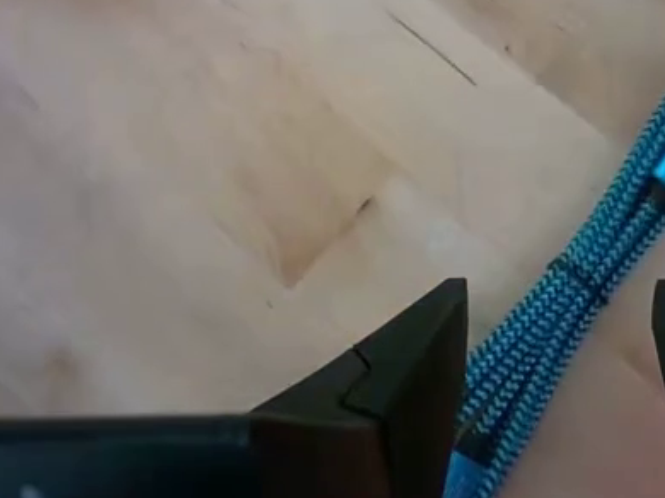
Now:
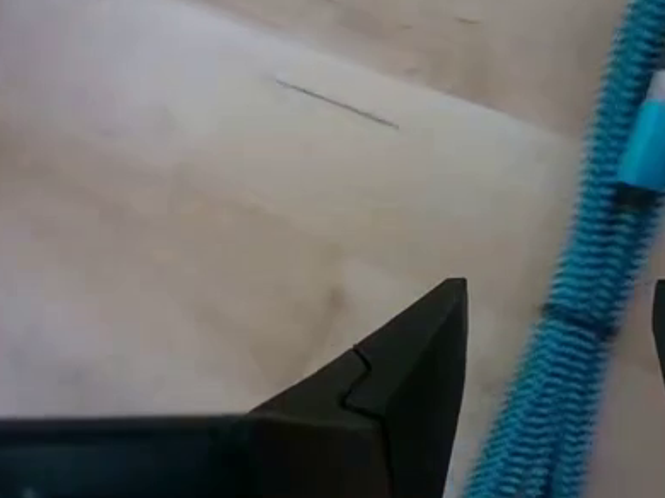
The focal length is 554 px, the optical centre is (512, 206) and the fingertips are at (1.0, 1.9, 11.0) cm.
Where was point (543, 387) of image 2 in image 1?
[531, 326]
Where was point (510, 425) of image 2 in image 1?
[493, 353]
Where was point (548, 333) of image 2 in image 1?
[551, 282]
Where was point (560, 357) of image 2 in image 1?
[555, 304]
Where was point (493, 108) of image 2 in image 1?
[563, 100]
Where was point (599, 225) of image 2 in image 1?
[625, 206]
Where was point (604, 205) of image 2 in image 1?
[633, 191]
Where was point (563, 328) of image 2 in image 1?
[566, 280]
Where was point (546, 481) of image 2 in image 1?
[502, 414]
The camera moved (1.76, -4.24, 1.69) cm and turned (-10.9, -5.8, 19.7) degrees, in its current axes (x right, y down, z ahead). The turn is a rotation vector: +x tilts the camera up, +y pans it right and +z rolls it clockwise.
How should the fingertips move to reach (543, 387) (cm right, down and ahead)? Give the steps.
In image 1: (531, 326)
Lens distortion: small
Corrected for the turn = (531, 326) rotated by (10.9, 5.8, -19.7) degrees = (607, 199)
Disparity in y = 199 - 387 = -188 px
Pixels from centre = 199 - 206 = -7 px
Depth = (focal length · move down - pixels from centre · move ahead) / disparity = (554 · (-4.24) - (-7) · 1.69) / (-188) = (-2348.96 - (-11.83)) / (-188) = -2337.13 / (-188) = 12.4 cm
Right of the camera = (x - centre x) · depth / focal length = (543 - 512) · 12.4 / 554 = 0.7 cm
Down from the camera = (y - centre y) · depth / focal length = (387 - 206) · 12.4 / 554 = 4.1 cm
From the fingertips = (right, down, depth) - fingertips = (0.7, 4.1, 12.4) - (1.0, 1.9, 11.0) = (-0.3, 2.2, 1.4) cm
Would closing now pinch that exact spot? no
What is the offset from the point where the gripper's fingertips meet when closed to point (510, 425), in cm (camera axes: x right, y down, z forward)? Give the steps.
In image 1: (493, 353)
Lens distortion: small
Corrected for the turn = (493, 353) rotated by (10.9, 5.8, -19.7) degrees = (580, 235)
Disparity in y = 235 - 425 = -190 px
Pixels from centre = 235 - 206 = 29 px
Depth = (focal length · move down - pixels from centre · move ahead) / disparity = (554 · (-4.24) - 29 · 1.69) / (-190) = (-2348.96 - 49.01) / (-190) = -2397.97 / (-190) = 12.6 cm
Right of the camera = (x - centre x) · depth / focal length = (510 - 512) · 12.6 / 554 = 0.0 cm
Down from the camera = (y - centre y) · depth / focal length = (425 - 206) · 12.6 / 554 = 5.0 cm
From the fingertips = (right, down, depth) - fingertips = (0.0, 5.0, 12.6) - (1.0, 1.9, 11.0) = (-1.0, 3.1, 1.6) cm
Would closing now pinch that exact spot? no
